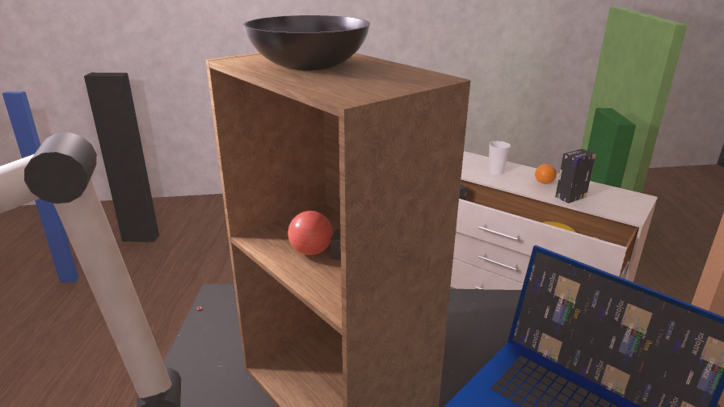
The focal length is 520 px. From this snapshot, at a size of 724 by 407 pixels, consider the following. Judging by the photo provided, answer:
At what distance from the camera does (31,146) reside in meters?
2.255

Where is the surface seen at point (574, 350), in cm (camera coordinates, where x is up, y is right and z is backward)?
(-26.4, 38.2, -94.4)

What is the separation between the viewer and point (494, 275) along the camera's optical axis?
1.929 meters

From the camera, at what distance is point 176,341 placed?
3.433 ft

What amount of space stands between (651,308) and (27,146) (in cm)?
241.0

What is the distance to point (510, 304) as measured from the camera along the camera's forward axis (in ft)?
3.804

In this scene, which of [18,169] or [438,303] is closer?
[18,169]

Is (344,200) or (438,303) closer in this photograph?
(344,200)

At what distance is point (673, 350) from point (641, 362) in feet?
0.183

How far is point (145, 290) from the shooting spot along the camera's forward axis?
8.270 ft

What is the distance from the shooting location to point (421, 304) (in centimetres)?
72.3

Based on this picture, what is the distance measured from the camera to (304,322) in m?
1.026

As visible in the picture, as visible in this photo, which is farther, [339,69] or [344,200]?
[339,69]

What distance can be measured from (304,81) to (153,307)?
2094 mm

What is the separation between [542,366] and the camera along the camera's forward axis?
973 mm

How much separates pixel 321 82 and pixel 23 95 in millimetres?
2083

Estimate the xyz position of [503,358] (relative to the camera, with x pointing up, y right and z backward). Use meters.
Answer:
(-0.294, 0.268, -0.990)
